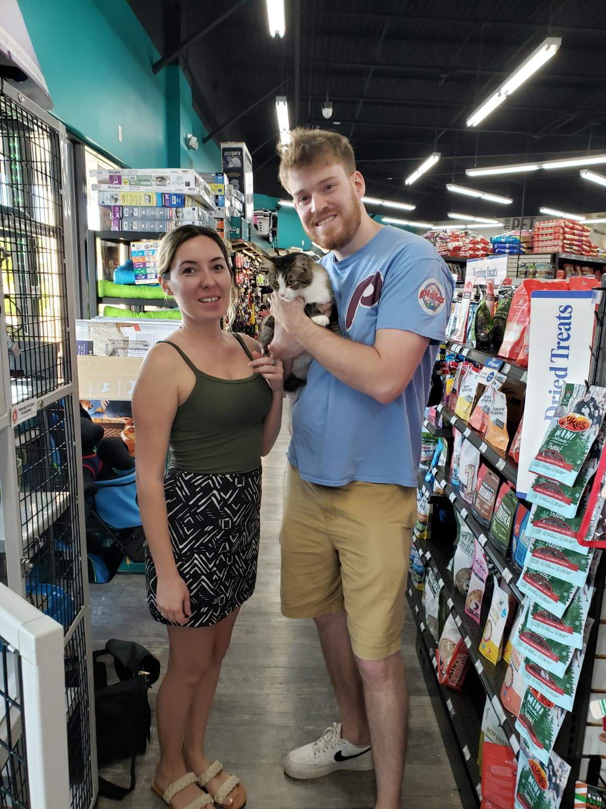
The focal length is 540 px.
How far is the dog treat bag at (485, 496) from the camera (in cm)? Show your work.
Edges: (490, 468), (479, 523)
True span ≈ 22.9 cm
Span in the image = √((490 − 479)² + (523 − 468)²) = 56 px
Distance from the camera = focal length × true span / span in the image = 540 × 22.9 / 56 = 220.8 cm
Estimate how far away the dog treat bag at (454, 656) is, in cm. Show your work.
Edges: (452, 615), (439, 683)
True span ≈ 29.8 cm
Span in the image = √((452 − 439)² + (683 − 615)²) = 69 px
Distance from the camera = focal length × true span / span in the image = 540 × 29.8 / 69 = 233.2 cm
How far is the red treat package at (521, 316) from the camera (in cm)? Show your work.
Edges: (548, 280), (505, 359)
True span ≈ 34.2 cm
Span in the image = √((548 − 505)² + (359 − 280)²) = 90 px
Distance from the camera = focal length × true span / span in the image = 540 × 34.2 / 90 = 205.2 cm
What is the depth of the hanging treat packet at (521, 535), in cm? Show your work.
Edges: (522, 502), (517, 567)
True span ≈ 22.3 cm
Span in the image = √((522 − 517)² + (567 − 502)²) = 65 px
Distance from the camera = focal length × true span / span in the image = 540 × 22.3 / 65 = 185.3 cm
